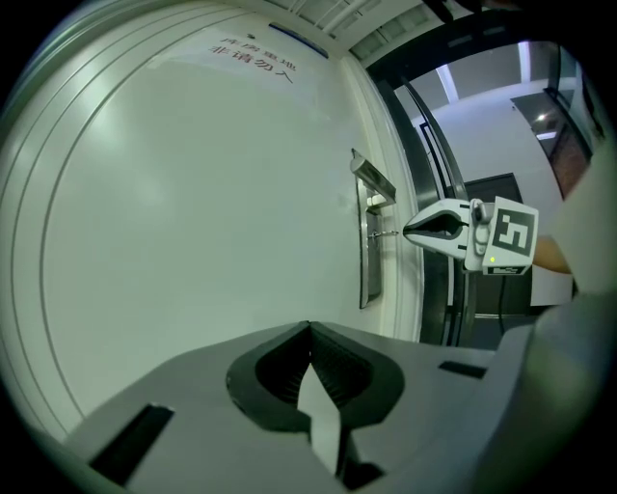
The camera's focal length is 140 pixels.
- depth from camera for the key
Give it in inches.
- Approximately 11.4 inches
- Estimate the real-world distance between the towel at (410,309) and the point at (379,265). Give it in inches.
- I can't tell, because I don't see any towel.
